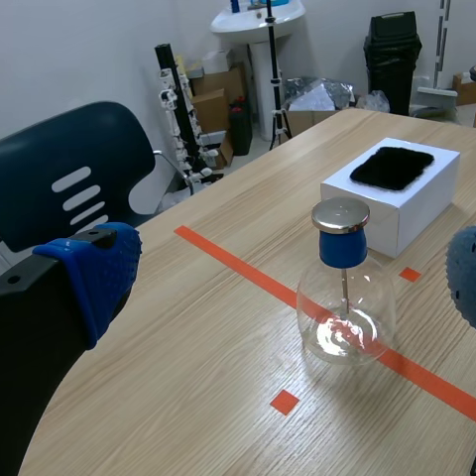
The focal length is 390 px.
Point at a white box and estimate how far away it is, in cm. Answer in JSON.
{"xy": [402, 213], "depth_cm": 45.5}
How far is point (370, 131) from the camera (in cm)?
80.0
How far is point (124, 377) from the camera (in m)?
0.412
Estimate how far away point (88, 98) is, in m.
1.464
